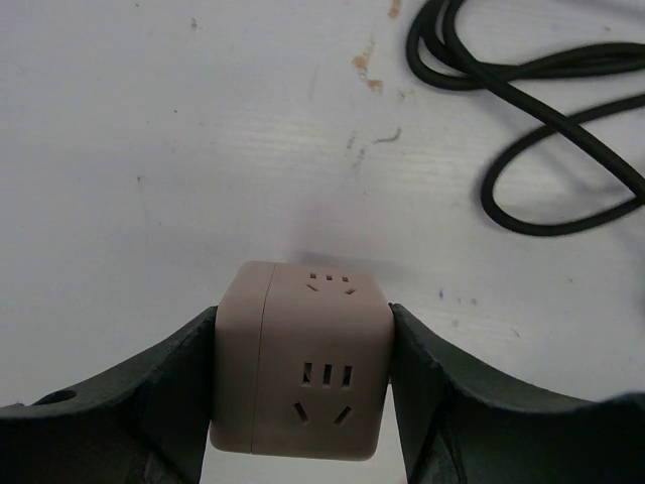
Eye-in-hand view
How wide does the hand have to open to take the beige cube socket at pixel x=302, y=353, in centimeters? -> ~5.3 cm.
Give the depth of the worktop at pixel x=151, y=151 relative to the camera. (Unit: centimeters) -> ~22.1 cm.
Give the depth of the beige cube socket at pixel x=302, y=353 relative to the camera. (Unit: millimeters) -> ~117 mm.
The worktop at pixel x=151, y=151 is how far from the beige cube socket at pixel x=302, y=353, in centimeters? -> ~16.3 cm.
